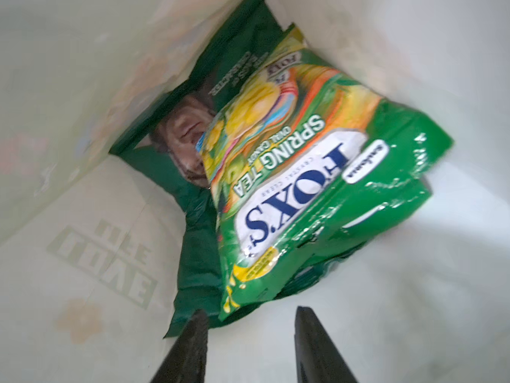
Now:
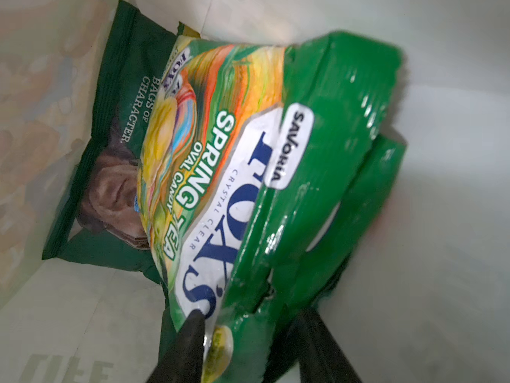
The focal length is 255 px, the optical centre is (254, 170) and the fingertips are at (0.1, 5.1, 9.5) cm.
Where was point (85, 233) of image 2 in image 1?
[151, 148]
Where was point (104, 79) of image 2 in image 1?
[216, 39]
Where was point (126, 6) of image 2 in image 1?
out of view
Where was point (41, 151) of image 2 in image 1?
[154, 76]
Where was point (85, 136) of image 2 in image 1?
[181, 74]
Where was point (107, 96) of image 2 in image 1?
[211, 53]
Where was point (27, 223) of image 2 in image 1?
[117, 124]
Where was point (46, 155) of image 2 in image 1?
[154, 80]
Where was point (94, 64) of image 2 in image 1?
[215, 26]
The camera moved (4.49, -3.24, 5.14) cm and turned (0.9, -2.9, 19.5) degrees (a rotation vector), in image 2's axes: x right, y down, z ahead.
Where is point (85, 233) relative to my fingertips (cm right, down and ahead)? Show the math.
In image 1: (151, 148)
Lens distortion: small
With the camera's turn undone = (151, 148) rotated by (-0.9, 2.9, -19.5) degrees = (165, 185)
Shift in x = 165 - 85 = 80 px
Pixels from centre = 165 - 254 = -89 px
Depth = (focal length · move right - pixels from centre · move ahead) / shift = (255 · 4.49 - (-89) · 5.14) / 80 = (1144.95 - (-457.46)) / 80 = 1602.41 / 80 = 20.0 cm
Right of the camera ≈ -13.2 cm
Down from the camera ≈ 4.5 cm
From the fingertips = (right, down, depth) - fingertips = (-13.2, 4.5, 20.0) - (0.1, 5.1, 9.5) = (-13.3, -0.6, 10.5) cm
Between the fingers? no
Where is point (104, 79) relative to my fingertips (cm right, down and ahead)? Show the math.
In image 1: (216, 39)
Lens distortion: small
With the camera's turn undone = (216, 39) rotated by (-0.9, 2.9, -19.5) degrees = (189, 63)
Shift in x = 189 - 104 = 85 px
Pixels from centre = 189 - 254 = -65 px
Depth = (focal length · move right - pixels from centre · move ahead) / shift = (255 · 4.49 - (-65) · 5.14) / 85 = (1144.95 - (-334.1)) / 85 = 1479.05 / 85 = 17.4 cm
Right of the camera ≈ -10.3 cm
Down from the camera ≈ -5.8 cm
From the fingertips = (right, down, depth) - fingertips = (-10.3, -5.8, 17.4) - (0.1, 5.1, 9.5) = (-10.4, -10.9, 7.9) cm
Between the fingers? no
